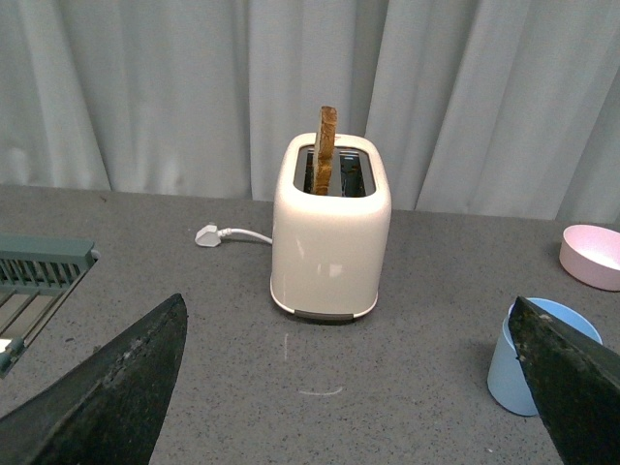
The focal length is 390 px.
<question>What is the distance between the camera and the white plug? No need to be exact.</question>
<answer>594 mm</answer>
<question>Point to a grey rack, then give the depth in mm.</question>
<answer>(33, 282), 591 mm</answer>
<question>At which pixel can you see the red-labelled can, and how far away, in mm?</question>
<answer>red-labelled can not visible</answer>
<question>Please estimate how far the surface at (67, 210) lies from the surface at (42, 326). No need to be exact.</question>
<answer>288 mm</answer>
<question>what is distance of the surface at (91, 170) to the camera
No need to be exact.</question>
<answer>709 mm</answer>
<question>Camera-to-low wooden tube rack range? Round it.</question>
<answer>not in the image</answer>
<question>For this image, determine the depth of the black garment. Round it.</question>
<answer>no black garment in this image</answer>
